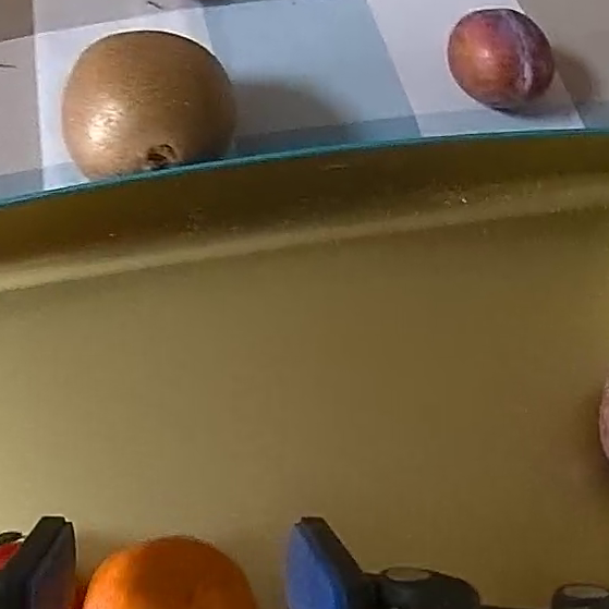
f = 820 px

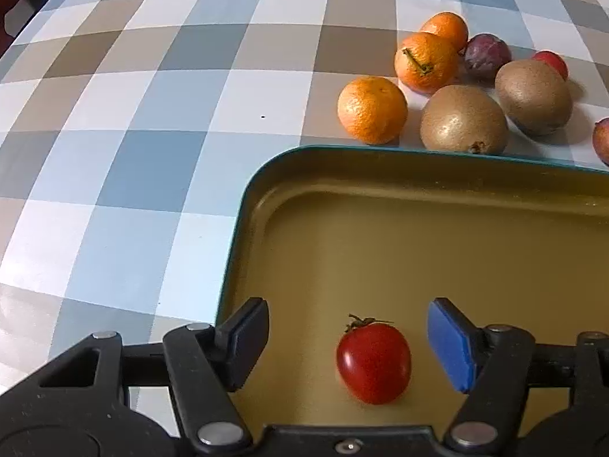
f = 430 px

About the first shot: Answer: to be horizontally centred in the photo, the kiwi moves right.
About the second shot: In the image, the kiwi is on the right.
